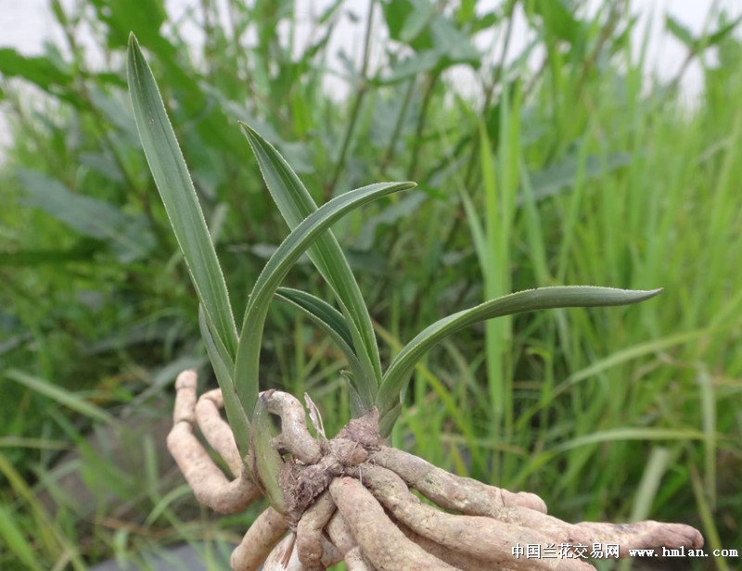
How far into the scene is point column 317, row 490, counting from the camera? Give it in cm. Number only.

28.8

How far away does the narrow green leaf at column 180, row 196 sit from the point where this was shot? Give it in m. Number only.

0.302

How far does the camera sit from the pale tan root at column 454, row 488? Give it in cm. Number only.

27.9

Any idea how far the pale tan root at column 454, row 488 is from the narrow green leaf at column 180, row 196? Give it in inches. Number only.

4.5

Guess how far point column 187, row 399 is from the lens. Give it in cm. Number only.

35.3

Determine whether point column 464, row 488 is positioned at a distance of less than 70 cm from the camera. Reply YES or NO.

YES

